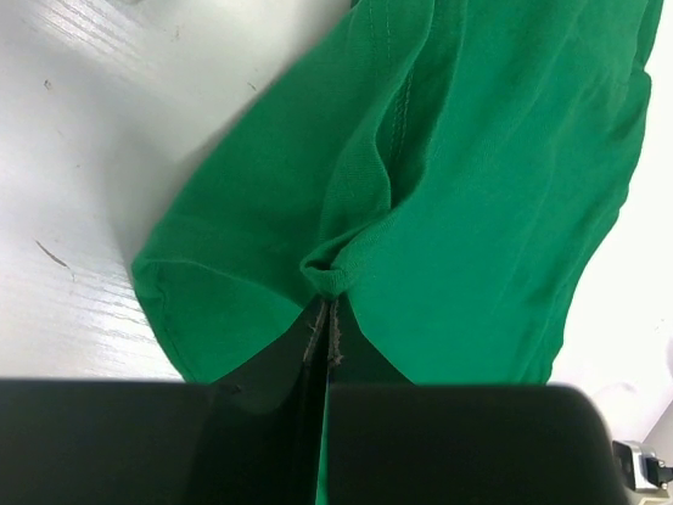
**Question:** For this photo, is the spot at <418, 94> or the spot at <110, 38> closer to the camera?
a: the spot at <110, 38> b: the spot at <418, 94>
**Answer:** a

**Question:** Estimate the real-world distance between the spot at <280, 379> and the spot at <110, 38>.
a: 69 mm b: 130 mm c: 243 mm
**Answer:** b

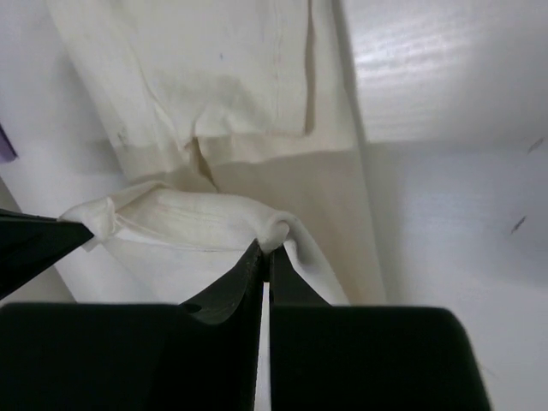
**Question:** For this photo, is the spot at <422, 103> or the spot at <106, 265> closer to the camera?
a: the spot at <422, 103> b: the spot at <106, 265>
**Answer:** a

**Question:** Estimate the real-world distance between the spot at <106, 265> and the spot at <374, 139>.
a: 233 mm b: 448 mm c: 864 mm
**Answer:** b

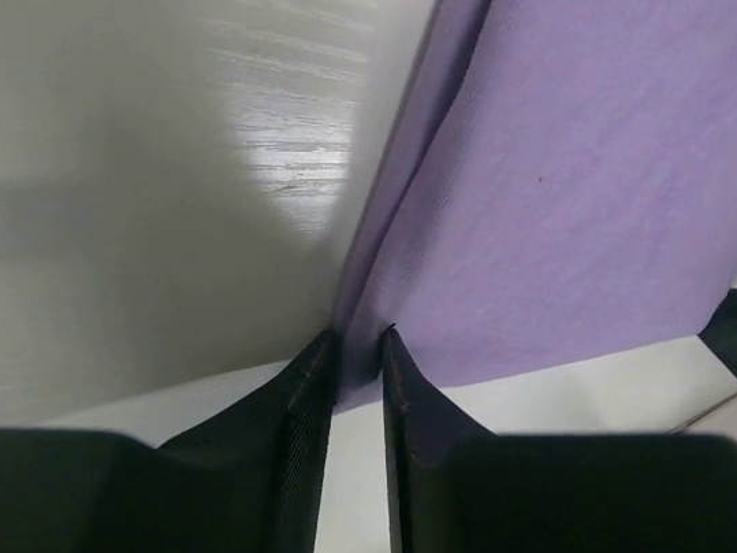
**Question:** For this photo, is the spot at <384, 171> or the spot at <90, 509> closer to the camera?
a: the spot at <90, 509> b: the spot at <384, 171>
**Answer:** a

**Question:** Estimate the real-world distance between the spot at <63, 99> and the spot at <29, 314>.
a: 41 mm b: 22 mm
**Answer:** a

